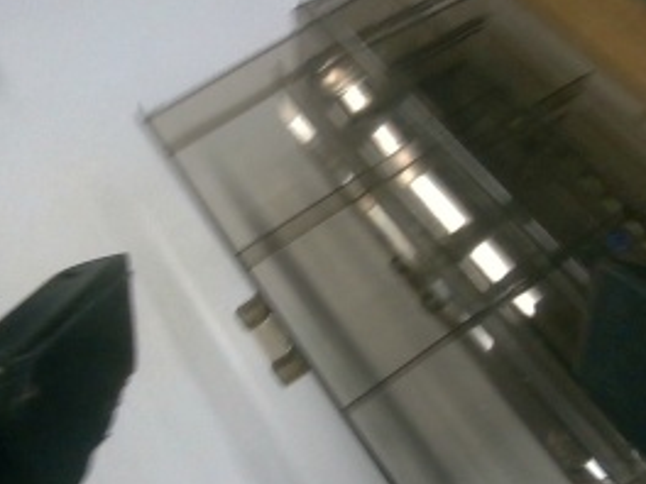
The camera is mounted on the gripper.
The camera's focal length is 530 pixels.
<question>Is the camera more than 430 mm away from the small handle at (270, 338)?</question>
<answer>No.</answer>
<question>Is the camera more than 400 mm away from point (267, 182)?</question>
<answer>No.</answer>
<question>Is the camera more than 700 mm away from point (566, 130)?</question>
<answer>No.</answer>
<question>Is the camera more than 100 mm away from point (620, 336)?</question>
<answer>No.</answer>
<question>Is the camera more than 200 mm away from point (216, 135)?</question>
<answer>Yes.</answer>
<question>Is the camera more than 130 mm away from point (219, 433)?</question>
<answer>Yes.</answer>
